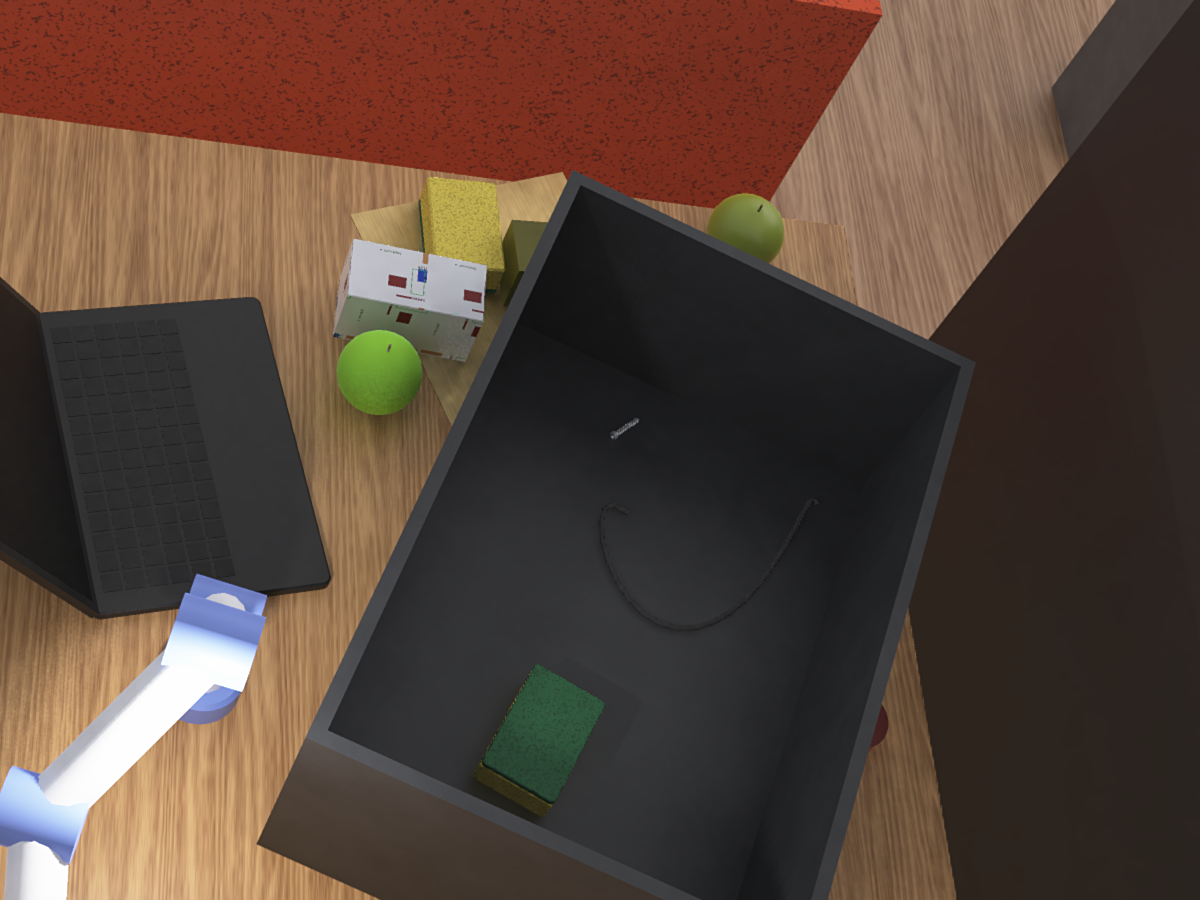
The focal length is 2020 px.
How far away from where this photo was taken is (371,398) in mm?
1810

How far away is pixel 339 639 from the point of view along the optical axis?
173.1 centimetres

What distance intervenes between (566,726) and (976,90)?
1.912 m

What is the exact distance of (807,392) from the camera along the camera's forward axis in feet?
6.231

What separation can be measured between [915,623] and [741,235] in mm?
574

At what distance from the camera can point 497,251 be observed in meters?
1.945

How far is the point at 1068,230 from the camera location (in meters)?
2.092

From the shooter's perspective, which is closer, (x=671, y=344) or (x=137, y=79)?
(x=671, y=344)

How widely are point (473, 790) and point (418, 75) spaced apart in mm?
840

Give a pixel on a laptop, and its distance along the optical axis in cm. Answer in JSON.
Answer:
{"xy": [149, 455], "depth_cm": 175.1}

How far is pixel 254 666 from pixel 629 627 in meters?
0.340

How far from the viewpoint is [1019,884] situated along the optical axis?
206.6 cm

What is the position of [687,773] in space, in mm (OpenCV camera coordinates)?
(76, 282, 1761)

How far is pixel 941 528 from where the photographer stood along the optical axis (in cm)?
230.5

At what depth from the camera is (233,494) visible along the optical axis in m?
1.758

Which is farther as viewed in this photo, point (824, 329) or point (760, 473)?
point (760, 473)

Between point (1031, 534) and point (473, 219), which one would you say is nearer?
point (473, 219)

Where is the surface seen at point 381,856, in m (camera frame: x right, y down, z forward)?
(-0.168, 0.313, 1.556)
